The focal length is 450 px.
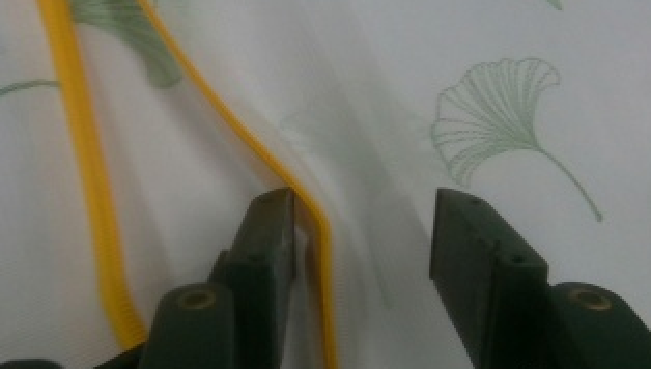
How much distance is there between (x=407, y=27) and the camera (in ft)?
0.47

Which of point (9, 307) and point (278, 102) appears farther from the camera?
point (278, 102)

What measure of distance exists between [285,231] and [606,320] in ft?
0.16

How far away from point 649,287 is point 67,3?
18.8 cm

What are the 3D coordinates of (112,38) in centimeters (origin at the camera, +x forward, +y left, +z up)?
(11.0, 5.2, 3.6)

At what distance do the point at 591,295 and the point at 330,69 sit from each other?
0.287ft

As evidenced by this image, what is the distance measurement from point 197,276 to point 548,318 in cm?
7.0

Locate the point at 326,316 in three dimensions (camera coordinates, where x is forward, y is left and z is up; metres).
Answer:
(0.104, 0.000, -0.030)

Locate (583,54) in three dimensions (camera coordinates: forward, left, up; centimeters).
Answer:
(17.1, -9.7, 4.9)

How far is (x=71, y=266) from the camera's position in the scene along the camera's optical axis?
92mm

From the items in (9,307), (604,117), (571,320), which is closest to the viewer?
(571,320)

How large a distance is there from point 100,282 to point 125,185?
0.02 meters

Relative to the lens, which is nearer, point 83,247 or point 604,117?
point 83,247

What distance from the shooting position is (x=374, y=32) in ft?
0.45

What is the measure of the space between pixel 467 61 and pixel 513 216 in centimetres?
5.2

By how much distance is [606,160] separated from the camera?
0.514 ft

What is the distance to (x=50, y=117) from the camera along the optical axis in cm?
9.9

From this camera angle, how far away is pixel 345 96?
0.13 m

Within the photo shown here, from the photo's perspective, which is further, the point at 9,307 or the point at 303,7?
the point at 303,7

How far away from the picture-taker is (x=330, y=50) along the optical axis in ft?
0.43

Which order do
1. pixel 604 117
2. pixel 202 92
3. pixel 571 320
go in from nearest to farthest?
pixel 571 320
pixel 202 92
pixel 604 117

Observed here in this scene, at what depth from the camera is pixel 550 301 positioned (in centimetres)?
6.5

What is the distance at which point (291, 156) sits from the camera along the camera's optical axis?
11.6 cm
